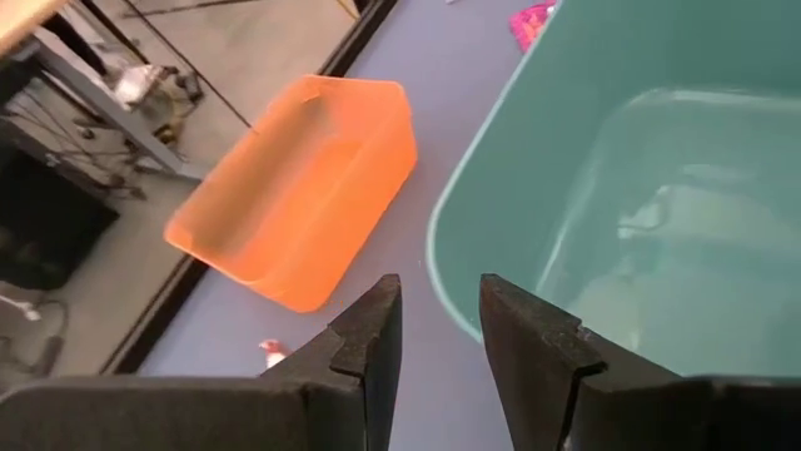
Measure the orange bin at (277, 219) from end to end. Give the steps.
Actual size ≈ 19.3 cm
Endpoints: (236, 279), (366, 80)
Size in pixels = √((366 - 236)² + (279 - 80)²) = 238 px
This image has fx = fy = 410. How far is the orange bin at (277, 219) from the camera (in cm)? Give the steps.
Depth = focal length · actual size / size in pixels = 410 · 19.3 / 238 = 33.2 cm
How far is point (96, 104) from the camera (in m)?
1.655
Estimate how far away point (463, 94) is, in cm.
38.3
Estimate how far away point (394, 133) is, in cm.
30.4
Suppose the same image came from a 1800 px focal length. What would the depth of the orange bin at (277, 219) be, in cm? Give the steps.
Depth = focal length · actual size / size in pixels = 1800 · 19.3 / 238 = 146.0 cm
